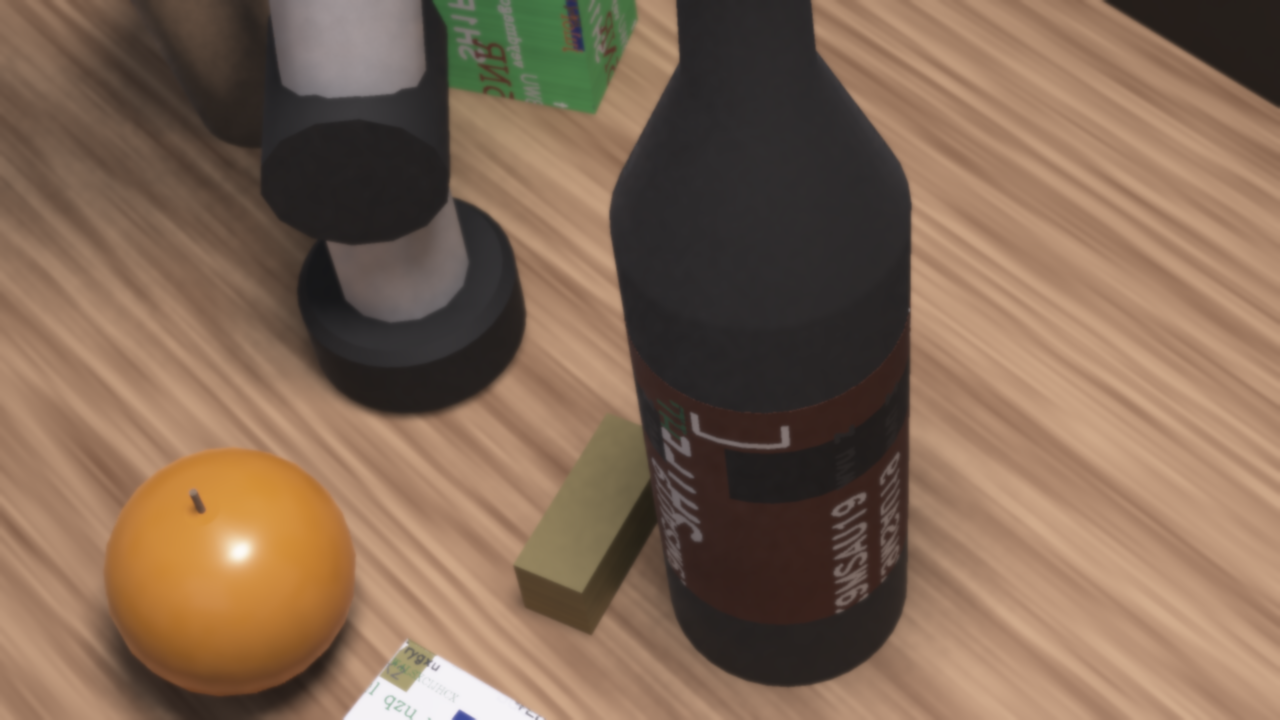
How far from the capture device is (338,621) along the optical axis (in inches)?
26.15

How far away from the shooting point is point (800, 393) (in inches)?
21.40

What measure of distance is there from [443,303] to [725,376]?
20.7cm

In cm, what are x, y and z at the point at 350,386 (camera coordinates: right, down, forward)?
(-9.9, 0.9, 73.8)

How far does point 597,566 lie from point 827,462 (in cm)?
12.2

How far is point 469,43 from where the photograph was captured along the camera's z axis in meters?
0.808

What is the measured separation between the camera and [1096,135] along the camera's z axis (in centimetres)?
78.9

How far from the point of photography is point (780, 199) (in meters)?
0.503

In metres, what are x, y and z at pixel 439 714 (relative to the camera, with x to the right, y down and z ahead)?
(-0.056, 0.099, 0.605)

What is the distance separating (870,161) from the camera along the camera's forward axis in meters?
0.519

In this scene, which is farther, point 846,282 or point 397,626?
point 397,626

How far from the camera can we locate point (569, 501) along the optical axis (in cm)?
68.5

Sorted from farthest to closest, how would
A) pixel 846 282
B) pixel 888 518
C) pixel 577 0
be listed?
pixel 577 0 → pixel 888 518 → pixel 846 282

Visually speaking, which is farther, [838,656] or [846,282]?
[838,656]

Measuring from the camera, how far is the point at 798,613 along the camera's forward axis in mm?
633

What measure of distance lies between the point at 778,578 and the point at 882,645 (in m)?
0.074

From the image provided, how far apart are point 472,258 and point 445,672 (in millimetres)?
176

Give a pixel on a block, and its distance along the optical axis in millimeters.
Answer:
(590, 530), 678 millimeters
